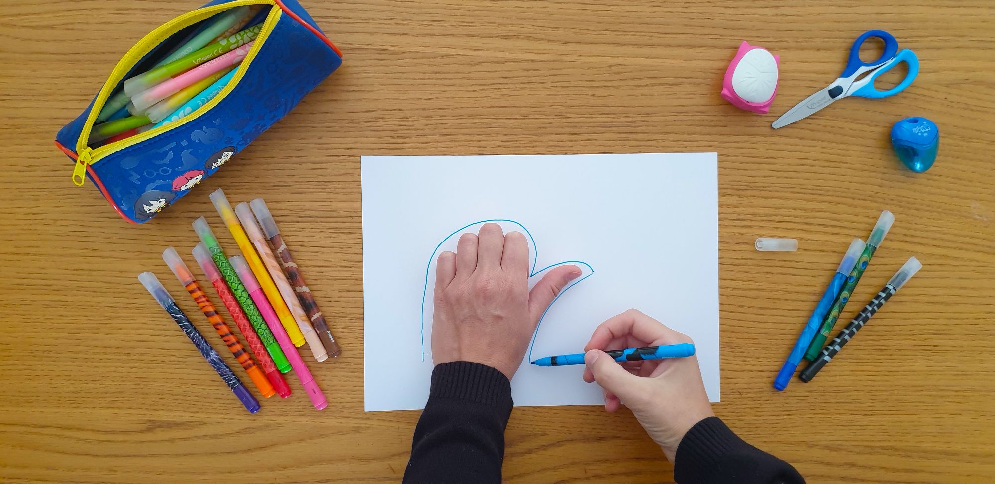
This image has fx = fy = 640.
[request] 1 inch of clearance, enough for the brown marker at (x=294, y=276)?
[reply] yes
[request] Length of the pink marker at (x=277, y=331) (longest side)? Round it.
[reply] 6 inches
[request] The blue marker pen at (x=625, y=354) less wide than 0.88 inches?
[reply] yes
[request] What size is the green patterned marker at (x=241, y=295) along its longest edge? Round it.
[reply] 6 inches
